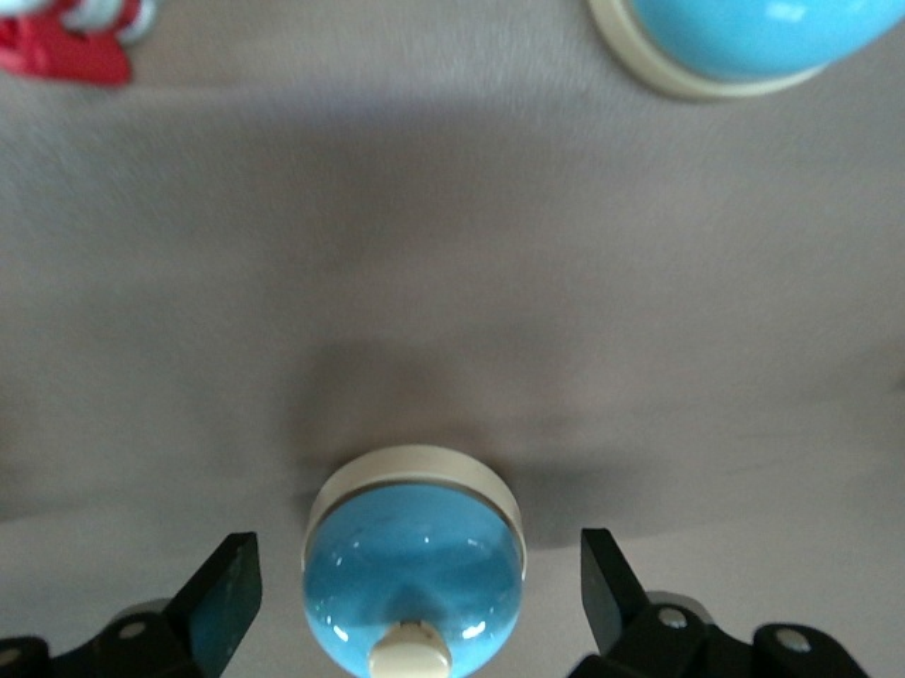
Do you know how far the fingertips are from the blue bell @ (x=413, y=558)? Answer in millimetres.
~37 mm
